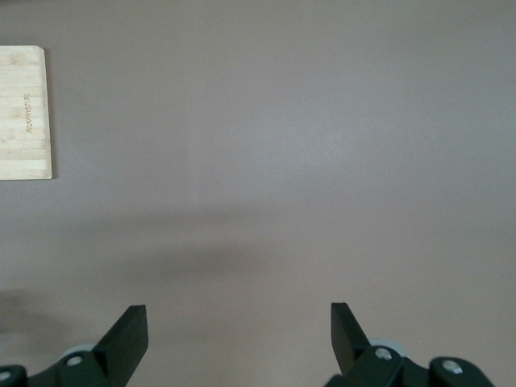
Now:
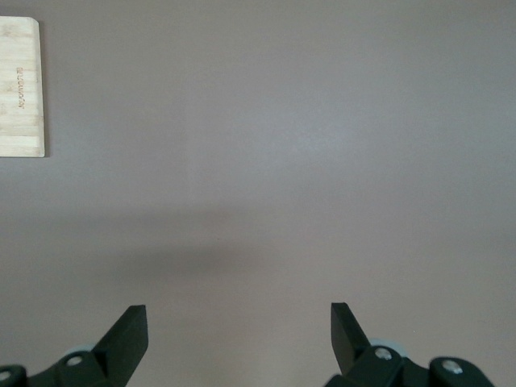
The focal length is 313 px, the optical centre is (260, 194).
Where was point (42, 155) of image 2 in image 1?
[49, 177]
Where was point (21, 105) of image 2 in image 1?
[29, 129]
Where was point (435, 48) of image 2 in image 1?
[432, 59]
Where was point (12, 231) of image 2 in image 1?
[22, 252]
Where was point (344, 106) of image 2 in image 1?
[343, 120]
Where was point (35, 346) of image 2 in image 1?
[46, 364]
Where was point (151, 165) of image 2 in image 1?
[155, 184]
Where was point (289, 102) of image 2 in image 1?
[289, 118]
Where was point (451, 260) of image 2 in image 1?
[456, 269]
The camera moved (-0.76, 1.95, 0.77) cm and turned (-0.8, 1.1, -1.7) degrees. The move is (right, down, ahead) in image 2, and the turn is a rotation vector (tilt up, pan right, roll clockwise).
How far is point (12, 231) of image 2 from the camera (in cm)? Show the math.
In image 1: (22, 252)
Lens distortion: small
Corrected for the turn = (22, 252) rotated by (0.8, -1.1, 1.7) degrees = (11, 241)
Shift in y = 241 - 231 = 10 px
Pixels from centre = 241 - 194 = 47 px
Depth = (focal length · move down - pixels from centre · move ahead) / shift = (313 · 1.95 - 47 · 0.77) / 10 = (610.35 - 36.19) / 10 = 574.16 / 10 = 57.4 cm
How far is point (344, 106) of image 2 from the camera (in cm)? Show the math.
In image 1: (343, 120)
Lens distortion: small
Corrected for the turn = (343, 120) rotated by (0.8, -1.1, 1.7) degrees = (339, 118)
Shift in y = 118 - 106 = 12 px
Pixels from centre = 118 - 194 = -76 px
Depth = (focal length · move down - pixels from centre · move ahead) / shift = (313 · 1.95 - (-76) · 0.77) / 12 = (610.35 - (-58.52)) / 12 = 668.87 / 12 = 55.7 cm
